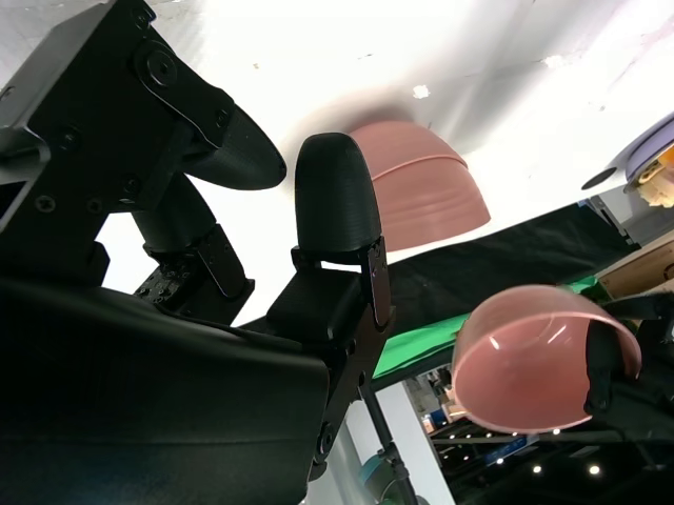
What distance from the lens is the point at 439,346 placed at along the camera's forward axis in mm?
998

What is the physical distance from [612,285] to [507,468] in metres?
3.72

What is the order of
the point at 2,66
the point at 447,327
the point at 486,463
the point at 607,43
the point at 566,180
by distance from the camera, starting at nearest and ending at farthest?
the point at 2,66 < the point at 607,43 < the point at 566,180 < the point at 447,327 < the point at 486,463

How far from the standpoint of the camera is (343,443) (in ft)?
5.97

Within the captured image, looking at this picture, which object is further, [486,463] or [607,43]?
[486,463]

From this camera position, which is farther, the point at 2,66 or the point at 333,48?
the point at 333,48

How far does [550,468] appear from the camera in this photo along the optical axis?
14.559 feet

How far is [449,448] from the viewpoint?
5.06 metres

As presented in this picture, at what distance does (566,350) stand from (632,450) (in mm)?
4896

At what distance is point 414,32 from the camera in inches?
9.84

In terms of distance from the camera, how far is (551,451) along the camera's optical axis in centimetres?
448.5

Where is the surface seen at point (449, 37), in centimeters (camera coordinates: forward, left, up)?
(26.5, -7.0, 14.0)

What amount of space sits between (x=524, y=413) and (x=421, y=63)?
0.29 m

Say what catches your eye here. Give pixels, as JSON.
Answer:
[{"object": "lifted bowl", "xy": [542, 359]}]

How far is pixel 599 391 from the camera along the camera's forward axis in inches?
10.84

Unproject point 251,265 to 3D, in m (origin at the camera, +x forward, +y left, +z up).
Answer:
(0.462, 0.099, -0.011)

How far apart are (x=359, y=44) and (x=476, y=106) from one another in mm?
149

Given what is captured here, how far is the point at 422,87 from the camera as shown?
0.30m
